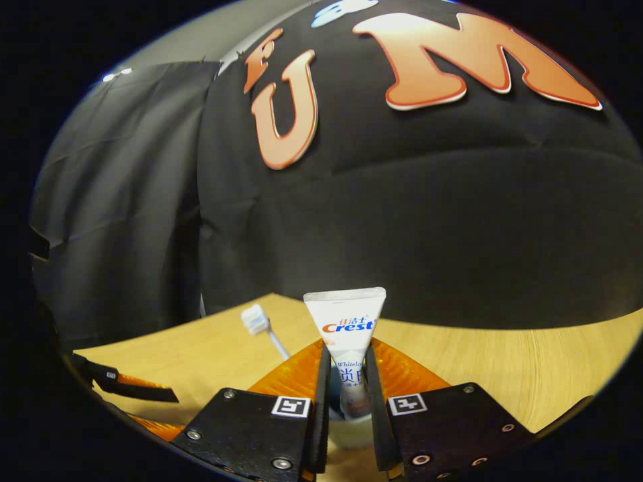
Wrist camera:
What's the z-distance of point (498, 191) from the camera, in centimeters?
18.3
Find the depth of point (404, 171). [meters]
0.266
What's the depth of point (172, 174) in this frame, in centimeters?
59.8
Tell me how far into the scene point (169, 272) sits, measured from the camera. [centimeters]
59.2
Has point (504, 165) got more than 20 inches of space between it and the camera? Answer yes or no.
no
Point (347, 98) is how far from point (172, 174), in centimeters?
66.1
